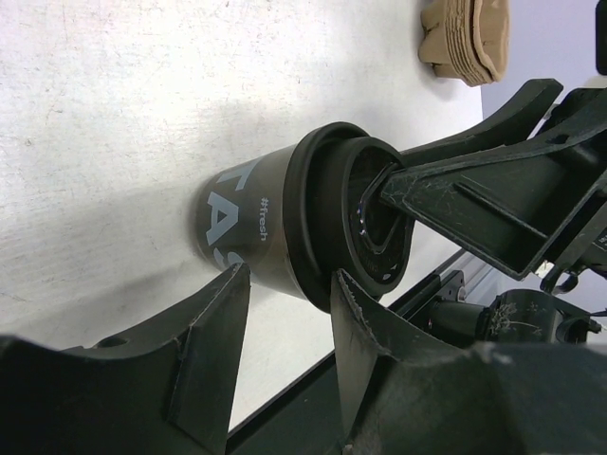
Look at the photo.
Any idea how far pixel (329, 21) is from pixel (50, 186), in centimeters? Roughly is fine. That's roughly 25 centimeters.
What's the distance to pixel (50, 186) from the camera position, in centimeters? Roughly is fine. Close to 17 centimeters.
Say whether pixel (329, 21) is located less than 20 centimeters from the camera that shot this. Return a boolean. false
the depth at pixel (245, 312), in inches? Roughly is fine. That's 5 inches.
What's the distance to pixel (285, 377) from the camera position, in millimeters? Approximately 278 millimeters.
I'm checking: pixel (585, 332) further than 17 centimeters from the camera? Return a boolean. true
